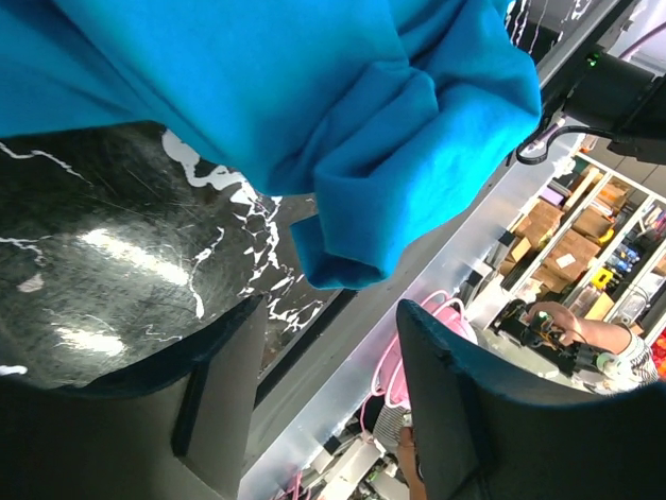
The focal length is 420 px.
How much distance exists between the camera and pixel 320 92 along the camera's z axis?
5.08 inches

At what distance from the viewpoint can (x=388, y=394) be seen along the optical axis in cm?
54.8

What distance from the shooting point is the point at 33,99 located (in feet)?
0.259

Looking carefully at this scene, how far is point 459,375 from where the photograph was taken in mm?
79

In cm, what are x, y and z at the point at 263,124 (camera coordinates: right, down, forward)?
(-1.9, -3.4, 11.3)

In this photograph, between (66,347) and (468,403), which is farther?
(66,347)

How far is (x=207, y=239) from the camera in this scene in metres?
0.155

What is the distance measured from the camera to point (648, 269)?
3351mm

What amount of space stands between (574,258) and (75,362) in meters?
3.963

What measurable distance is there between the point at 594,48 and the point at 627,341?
766 mm

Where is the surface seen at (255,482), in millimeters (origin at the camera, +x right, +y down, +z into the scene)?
(-93, 280, 494)

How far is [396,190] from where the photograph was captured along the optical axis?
10.3cm

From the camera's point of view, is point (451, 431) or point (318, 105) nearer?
point (451, 431)

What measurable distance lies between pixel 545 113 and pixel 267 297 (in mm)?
338

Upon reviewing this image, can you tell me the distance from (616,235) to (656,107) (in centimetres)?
378.4

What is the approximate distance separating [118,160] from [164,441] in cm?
7.6

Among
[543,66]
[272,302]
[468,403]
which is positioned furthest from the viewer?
[543,66]

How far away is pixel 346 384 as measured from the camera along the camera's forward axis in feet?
1.795

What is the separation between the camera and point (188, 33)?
8.2 cm

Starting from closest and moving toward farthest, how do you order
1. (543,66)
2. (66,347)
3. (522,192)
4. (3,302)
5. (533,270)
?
(3,302) < (66,347) < (543,66) < (522,192) < (533,270)

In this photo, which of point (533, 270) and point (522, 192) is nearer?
point (522, 192)

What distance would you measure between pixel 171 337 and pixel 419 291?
38.8 cm

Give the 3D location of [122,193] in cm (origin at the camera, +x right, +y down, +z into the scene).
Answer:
(-5.9, -1.6, 11.5)
